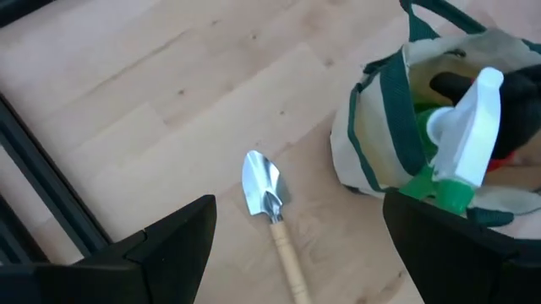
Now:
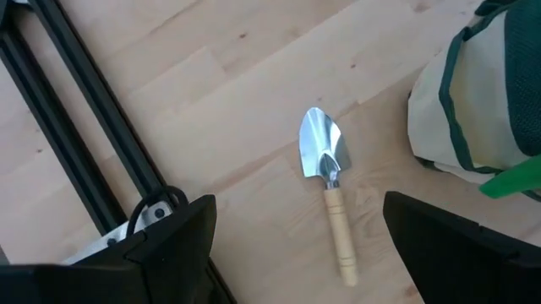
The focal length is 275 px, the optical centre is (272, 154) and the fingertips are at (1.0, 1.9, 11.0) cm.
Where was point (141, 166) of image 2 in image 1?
[83, 226]
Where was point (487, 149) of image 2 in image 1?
[387, 173]
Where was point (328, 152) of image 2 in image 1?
[269, 189]
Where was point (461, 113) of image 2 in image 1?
[365, 147]
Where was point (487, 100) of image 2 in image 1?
[377, 137]
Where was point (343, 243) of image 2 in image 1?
[293, 271]
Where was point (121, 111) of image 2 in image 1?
[58, 172]
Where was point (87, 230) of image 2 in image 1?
out of view
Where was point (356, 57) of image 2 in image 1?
[283, 105]
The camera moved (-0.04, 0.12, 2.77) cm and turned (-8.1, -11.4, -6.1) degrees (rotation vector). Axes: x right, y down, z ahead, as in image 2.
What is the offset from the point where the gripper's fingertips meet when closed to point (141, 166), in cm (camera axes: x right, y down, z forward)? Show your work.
In image 1: (83, 226)
Lens distortion: small, but the shift is too small to rely on once the turn is undone
Depth: about 27.1 cm
Right of the camera = (x - centre x) * depth / focal length = (141 - 272) * 27.1 / 275 = -12.9 cm
Down from the camera = (y - centre y) * depth / focal length = (166 - 154) * 27.1 / 275 = 1.2 cm
From the fingertips = (right, down, depth) - fingertips = (-12.9, 1.2, 27.1) - (1.0, 1.9, 11.0) = (-13.9, -0.7, 16.1) cm
Between the fingers? no
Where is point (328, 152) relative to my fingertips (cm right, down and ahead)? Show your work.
In image 1: (269, 189)
Lens distortion: small
With the camera's turn undone = (269, 189) rotated by (8.1, 11.4, 6.1) degrees = (322, 153)
Shift in x = 322 - 328 = -6 px, too small to triangulate
Depth: about 27.3 cm
Right of the camera = (x - centre x) * depth / focal length = (328 - 272) * 27.3 / 275 = 5.6 cm
Down from the camera = (y - centre y) * depth / focal length = (152 - 154) * 27.3 / 275 = -0.2 cm
From the fingertips = (right, down, depth) - fingertips = (5.6, -0.2, 27.3) - (1.0, 1.9, 11.0) = (4.6, -2.1, 16.3) cm
Between the fingers? no
